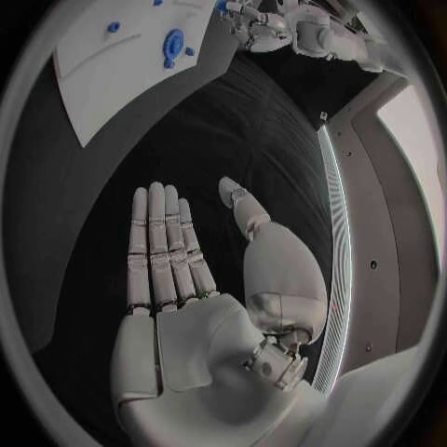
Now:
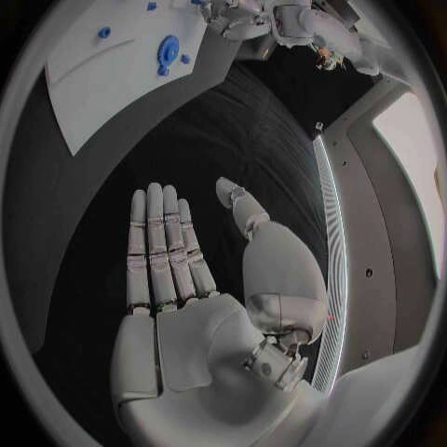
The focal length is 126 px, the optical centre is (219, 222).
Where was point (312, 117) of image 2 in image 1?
[316, 107]
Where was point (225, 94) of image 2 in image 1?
[229, 85]
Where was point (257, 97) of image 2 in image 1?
[260, 87]
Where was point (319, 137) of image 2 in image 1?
[324, 127]
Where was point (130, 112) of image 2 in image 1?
[139, 104]
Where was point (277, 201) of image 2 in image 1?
[282, 191]
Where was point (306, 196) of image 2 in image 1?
[311, 187]
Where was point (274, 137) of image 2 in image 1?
[278, 127]
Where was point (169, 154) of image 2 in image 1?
[175, 146]
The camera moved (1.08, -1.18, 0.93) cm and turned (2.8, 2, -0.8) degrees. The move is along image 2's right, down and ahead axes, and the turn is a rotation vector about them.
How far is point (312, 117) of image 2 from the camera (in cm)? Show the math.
Same point in image 1: (316, 107)
Lens distortion: too large to triangulate
Depth ≈ 165.3 cm
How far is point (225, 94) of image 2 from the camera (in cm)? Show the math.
Same point in image 1: (229, 85)
Lens distortion: too large to triangulate
Depth ≈ 107.7 cm
